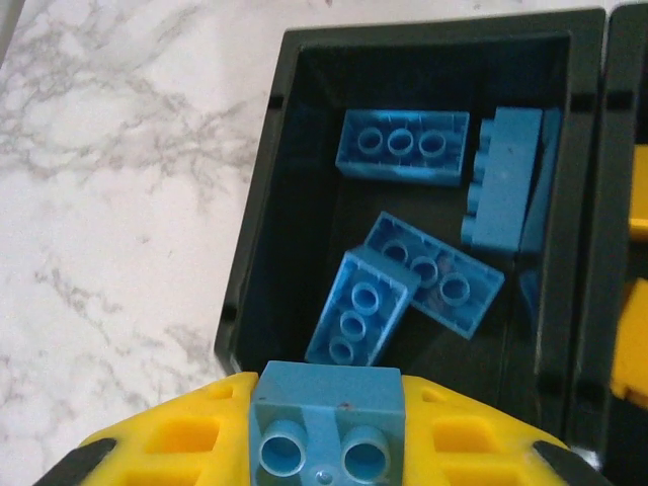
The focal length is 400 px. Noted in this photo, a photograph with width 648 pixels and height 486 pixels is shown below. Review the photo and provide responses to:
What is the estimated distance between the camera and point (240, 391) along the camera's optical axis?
8.2cm

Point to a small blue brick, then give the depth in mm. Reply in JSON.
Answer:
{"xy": [330, 395], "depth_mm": 73}

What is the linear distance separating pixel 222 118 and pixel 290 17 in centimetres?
8.4

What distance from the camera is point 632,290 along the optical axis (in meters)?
0.15

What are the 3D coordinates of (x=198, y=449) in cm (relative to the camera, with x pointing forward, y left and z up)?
(7.0, 2.2, -3.6)

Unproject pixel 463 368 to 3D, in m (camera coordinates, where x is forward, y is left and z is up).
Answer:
(0.194, -0.068, -0.059)

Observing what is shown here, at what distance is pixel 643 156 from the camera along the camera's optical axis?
15.7 centimetres

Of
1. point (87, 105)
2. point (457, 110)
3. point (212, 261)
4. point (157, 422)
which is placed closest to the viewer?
point (157, 422)

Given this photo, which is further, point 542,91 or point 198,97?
point 198,97

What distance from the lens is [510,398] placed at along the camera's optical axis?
0.16m

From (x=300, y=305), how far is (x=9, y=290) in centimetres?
27.3

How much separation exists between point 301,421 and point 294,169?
0.416 feet

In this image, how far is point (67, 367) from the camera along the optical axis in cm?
28.5

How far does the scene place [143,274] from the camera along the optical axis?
0.908ft

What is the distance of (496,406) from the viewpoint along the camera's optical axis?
18.6cm

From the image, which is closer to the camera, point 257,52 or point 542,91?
point 542,91

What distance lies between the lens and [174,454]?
59mm
